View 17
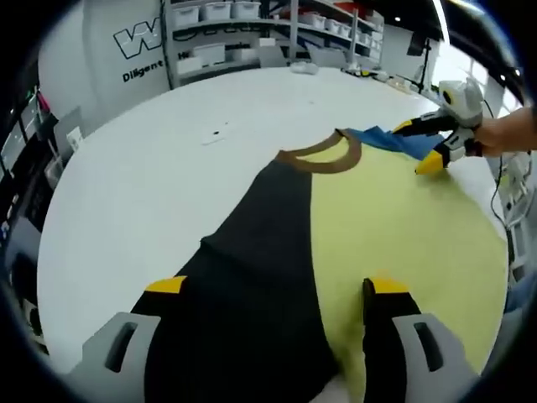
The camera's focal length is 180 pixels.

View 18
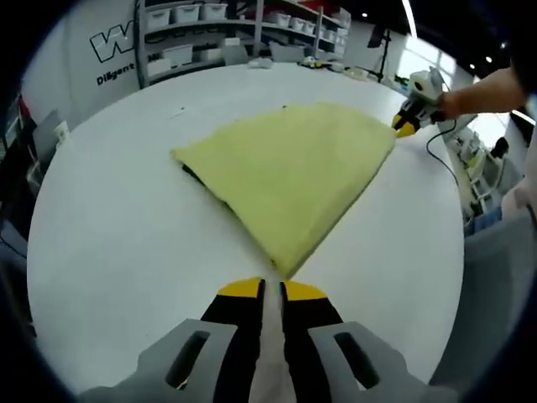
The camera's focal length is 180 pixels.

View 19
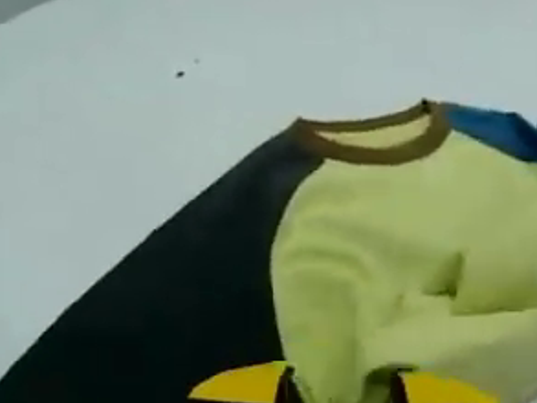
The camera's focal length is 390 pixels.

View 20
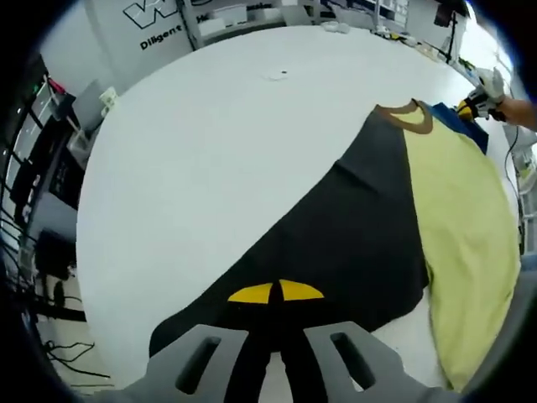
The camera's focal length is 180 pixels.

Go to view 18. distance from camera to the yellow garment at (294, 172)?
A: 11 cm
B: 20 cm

B

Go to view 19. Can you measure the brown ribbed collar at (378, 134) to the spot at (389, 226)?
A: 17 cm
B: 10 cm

B

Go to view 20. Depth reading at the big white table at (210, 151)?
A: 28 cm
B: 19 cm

B

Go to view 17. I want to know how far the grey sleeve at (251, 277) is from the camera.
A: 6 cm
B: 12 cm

B

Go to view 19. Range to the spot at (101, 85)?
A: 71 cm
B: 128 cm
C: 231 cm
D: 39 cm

D

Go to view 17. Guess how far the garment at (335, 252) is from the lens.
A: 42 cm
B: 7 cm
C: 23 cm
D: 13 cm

D

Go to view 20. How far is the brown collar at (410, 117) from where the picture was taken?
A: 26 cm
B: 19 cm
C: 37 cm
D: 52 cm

B

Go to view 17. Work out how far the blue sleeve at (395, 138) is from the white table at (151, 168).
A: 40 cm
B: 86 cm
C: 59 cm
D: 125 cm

A

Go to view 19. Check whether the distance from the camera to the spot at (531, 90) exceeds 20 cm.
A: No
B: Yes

B

